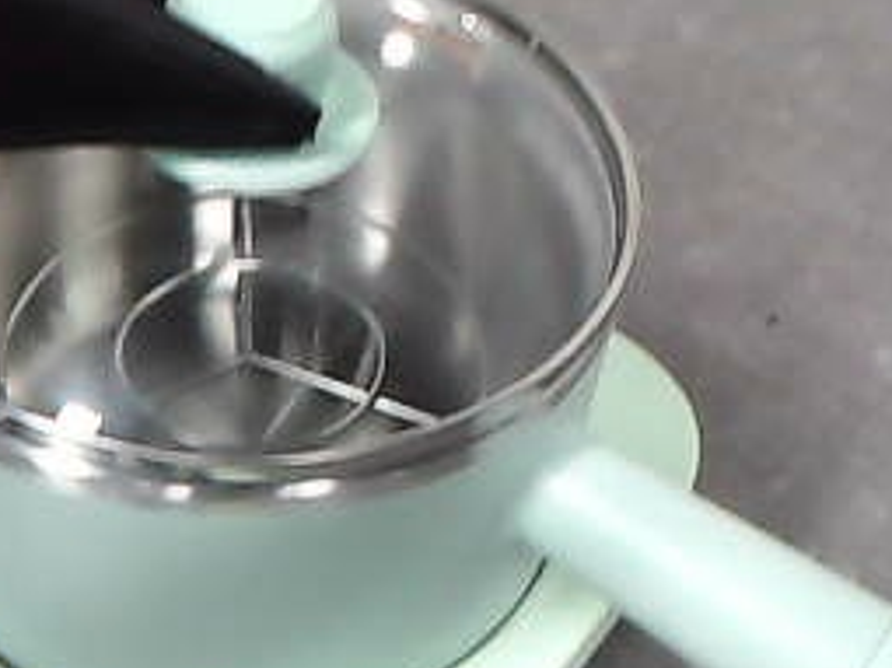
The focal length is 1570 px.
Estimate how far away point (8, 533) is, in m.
0.29
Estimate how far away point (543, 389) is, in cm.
29.5
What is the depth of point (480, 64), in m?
0.35
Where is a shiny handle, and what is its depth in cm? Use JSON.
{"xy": [781, 631], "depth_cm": 29.2}
